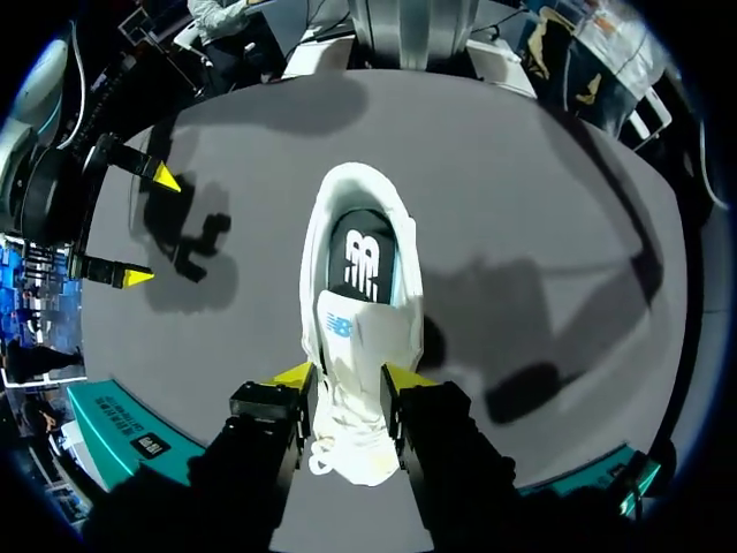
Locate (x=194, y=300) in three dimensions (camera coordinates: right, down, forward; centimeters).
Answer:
(-22.6, 3.3, 27.4)

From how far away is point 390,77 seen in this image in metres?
0.28

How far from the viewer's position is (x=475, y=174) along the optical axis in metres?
0.25

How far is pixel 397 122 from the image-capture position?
26.5 centimetres

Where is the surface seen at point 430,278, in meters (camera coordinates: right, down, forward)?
(0.071, 0.002, 0.243)

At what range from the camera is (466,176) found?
0.815ft

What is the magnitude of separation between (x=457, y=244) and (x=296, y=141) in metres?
0.24

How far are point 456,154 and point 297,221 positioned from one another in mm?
206

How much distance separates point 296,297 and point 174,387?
0.27 m

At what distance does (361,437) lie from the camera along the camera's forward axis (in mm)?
162

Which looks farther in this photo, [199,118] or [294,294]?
[199,118]

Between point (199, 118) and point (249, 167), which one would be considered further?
point (199, 118)

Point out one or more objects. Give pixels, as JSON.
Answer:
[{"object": "shoe", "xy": [356, 289]}, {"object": "tongue", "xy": [342, 327]}]

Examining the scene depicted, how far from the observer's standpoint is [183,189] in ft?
0.98

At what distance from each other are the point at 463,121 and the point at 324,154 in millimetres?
191

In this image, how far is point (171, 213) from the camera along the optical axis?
29.7 cm

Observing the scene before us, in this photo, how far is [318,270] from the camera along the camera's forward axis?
0.577 ft

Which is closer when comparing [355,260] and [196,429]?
[355,260]
